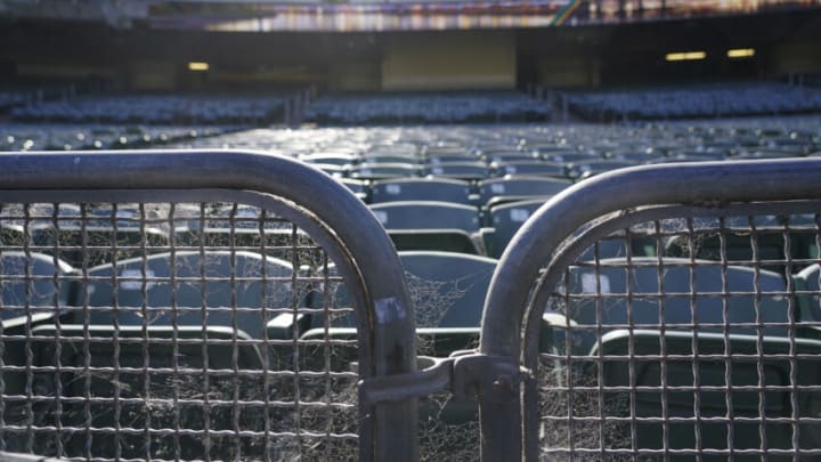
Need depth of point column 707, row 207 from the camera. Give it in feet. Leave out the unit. 6.4
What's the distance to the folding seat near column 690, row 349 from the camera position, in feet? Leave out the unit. 8.0
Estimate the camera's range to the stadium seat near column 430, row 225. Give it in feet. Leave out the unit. 12.8
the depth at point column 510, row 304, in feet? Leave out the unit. 6.3
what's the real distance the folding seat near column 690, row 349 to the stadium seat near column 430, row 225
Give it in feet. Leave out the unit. 5.4
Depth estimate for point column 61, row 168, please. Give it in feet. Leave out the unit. 6.5
